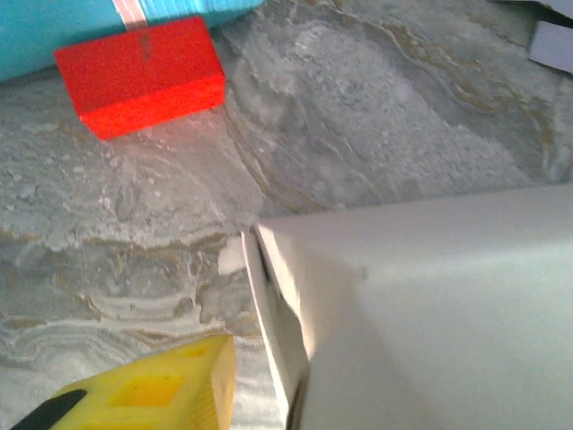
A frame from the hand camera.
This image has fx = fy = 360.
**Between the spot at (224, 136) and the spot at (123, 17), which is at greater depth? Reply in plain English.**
The spot at (224, 136) is further.

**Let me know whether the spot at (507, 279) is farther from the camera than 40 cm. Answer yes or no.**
no

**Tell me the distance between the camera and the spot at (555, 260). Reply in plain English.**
Depth: 17.7 cm.

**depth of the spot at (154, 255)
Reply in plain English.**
That's 16.6 cm.

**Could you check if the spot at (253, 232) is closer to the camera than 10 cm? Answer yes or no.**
no

